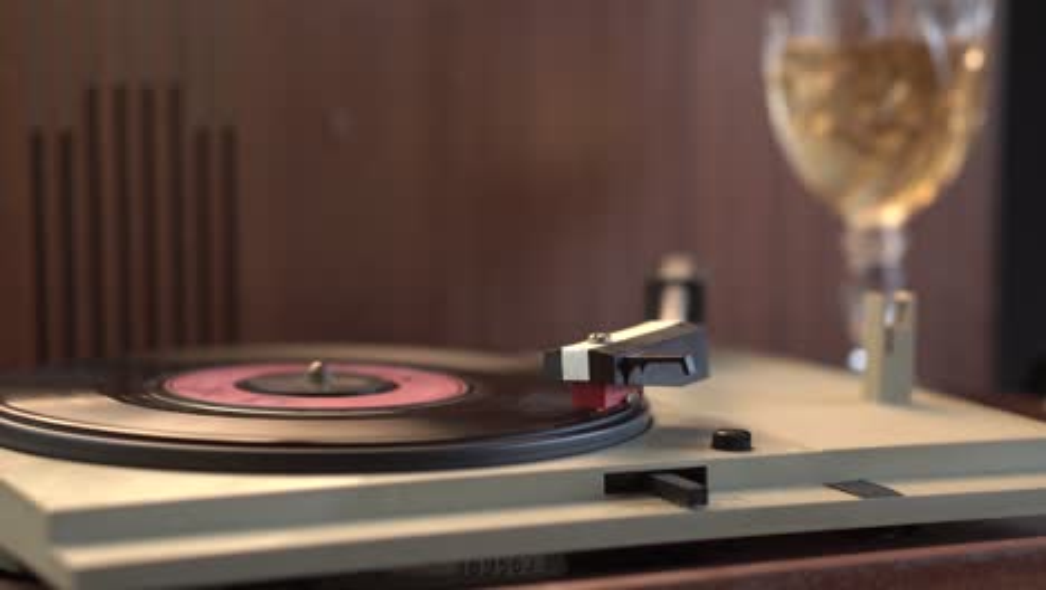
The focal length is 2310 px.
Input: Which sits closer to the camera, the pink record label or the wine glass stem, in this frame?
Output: pink record label
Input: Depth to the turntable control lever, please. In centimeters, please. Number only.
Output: 58.1
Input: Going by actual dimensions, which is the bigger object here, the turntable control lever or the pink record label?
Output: pink record label
